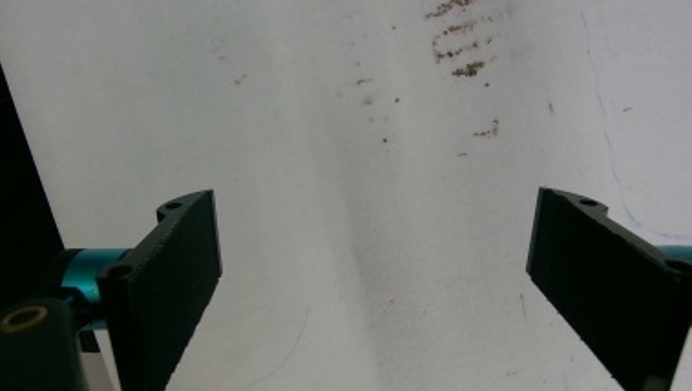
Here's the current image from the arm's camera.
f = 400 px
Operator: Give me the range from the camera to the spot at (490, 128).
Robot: around 21.1 centimeters
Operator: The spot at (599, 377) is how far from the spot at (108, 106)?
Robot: around 30.7 centimeters
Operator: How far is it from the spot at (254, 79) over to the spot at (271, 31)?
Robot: around 2.6 centimeters
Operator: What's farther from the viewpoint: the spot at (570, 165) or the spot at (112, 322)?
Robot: the spot at (570, 165)
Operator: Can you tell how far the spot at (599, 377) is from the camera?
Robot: around 22.8 centimeters
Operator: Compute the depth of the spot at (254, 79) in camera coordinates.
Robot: around 20.4 centimeters
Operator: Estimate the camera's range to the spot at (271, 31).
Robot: around 20.0 centimeters
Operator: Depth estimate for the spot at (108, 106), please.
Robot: around 20.4 centimeters
